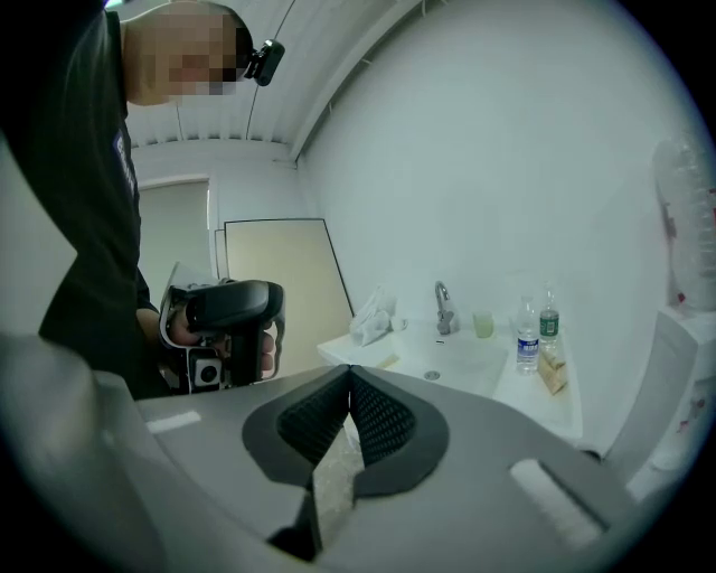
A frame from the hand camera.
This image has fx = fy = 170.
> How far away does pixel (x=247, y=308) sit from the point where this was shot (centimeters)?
about 10.9 centimeters
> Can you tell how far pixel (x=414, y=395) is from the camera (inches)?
about 2.7 inches
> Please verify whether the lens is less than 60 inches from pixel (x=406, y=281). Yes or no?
yes
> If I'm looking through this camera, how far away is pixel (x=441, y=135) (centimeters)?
about 62.5 centimeters
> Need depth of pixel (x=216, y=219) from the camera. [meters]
about 1.277 meters
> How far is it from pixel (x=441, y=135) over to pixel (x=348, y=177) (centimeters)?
about 77.4 centimeters
